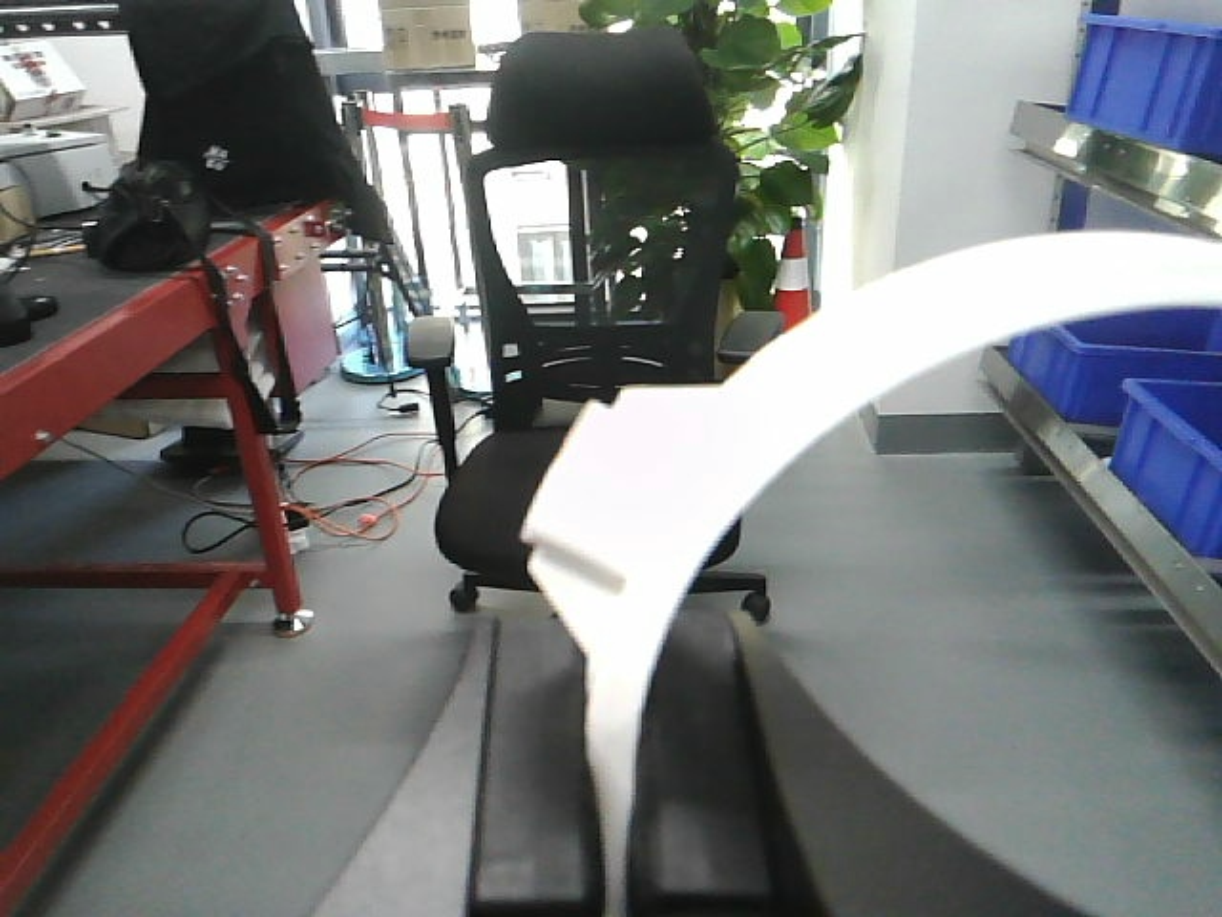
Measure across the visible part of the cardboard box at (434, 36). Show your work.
Real size ≈ 24.3 cm
Opposite edges: (385, 39), (471, 35)
Size in pixels = √((471 − 385)² + (39 − 35)²) = 86 px
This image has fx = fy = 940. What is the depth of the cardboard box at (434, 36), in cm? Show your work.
Distance from the camera = focal length × real size ÷ size in pixels = 940 × 24.3 ÷ 86 = 265.6 cm
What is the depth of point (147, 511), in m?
2.372
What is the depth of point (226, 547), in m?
2.196
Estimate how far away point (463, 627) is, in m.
1.895
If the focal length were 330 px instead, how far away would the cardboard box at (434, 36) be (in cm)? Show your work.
Distance from the camera = focal length × real size ÷ size in pixels = 330 × 24.3 ÷ 86 = 93.2 cm
